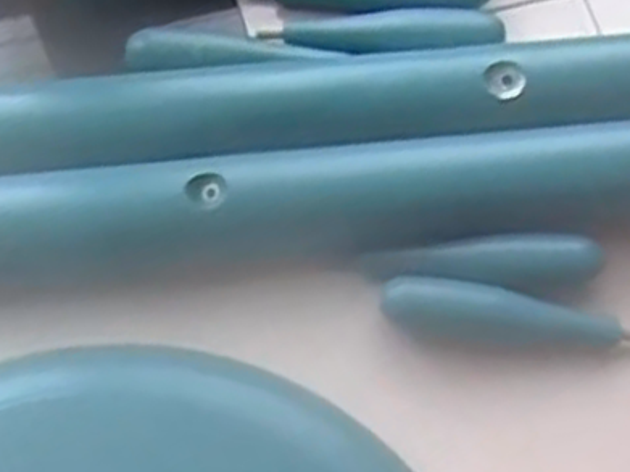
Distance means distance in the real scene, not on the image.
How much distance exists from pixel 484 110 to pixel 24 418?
0.290 metres

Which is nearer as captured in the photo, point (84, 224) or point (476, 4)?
point (84, 224)

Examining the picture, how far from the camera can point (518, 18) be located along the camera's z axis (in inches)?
27.97

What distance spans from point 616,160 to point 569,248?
0.054 meters

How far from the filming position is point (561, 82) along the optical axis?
0.624 metres

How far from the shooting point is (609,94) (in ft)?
2.053

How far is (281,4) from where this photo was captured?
0.680 meters

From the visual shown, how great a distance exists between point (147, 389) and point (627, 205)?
275mm

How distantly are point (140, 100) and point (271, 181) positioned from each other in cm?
8.7

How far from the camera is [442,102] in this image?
620 millimetres

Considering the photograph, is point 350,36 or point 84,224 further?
point 350,36

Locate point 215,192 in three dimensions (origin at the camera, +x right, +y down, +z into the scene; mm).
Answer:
(-52, -23, 598)

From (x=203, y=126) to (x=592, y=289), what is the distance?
0.229m

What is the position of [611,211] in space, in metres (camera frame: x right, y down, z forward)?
(0.161, -0.013, 0.624)

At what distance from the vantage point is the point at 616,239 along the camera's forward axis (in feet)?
2.049

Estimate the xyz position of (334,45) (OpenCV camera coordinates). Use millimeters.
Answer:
(11, -111, 667)

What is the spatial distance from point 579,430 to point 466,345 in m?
0.074

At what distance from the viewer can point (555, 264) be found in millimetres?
623

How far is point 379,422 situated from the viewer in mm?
616

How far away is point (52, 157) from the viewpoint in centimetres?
62.4
